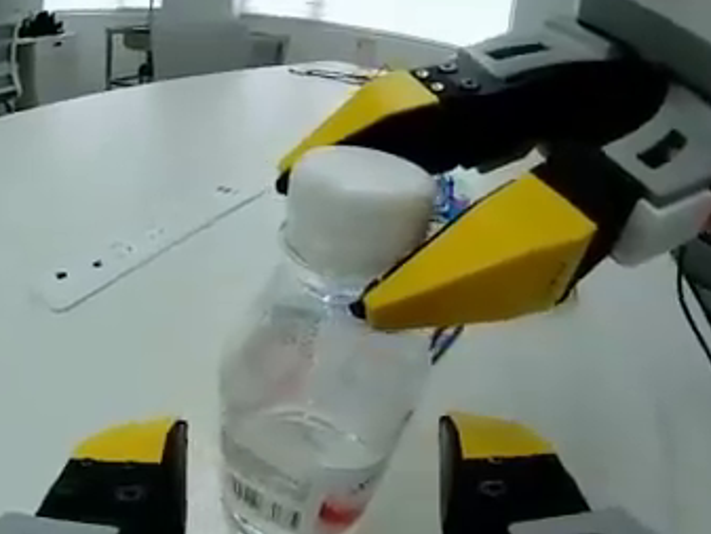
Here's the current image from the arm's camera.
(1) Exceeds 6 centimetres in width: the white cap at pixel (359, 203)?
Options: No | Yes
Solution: No
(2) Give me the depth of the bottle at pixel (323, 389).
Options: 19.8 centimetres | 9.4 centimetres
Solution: 9.4 centimetres
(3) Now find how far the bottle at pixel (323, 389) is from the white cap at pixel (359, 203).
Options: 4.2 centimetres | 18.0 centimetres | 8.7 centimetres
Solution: 4.2 centimetres
